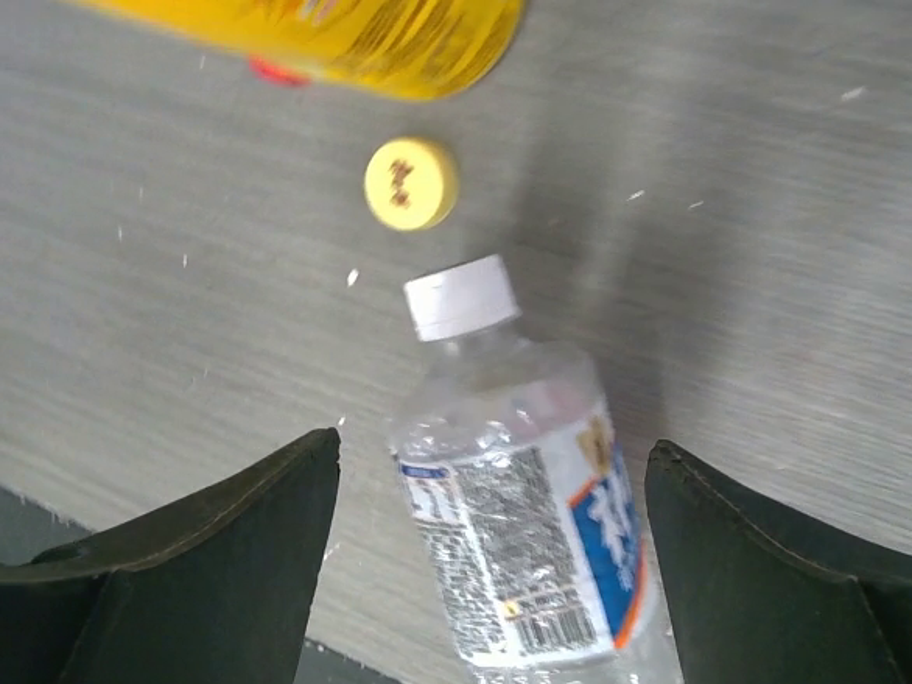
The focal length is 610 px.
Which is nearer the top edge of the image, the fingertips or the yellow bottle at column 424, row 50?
The yellow bottle at column 424, row 50 is nearer the top of the image than the fingertips.
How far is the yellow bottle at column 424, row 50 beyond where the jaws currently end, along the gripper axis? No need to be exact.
Ignoring sideways offset, the yellow bottle at column 424, row 50 is ahead of the fingertips along the tool axis by 0.08 m.
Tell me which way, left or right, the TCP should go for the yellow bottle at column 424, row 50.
To line up with the yellow bottle at column 424, row 50, the gripper must shift left.
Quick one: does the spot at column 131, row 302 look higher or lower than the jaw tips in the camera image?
In the camera image, the spot at column 131, row 302 appears higher than the jaw tips.
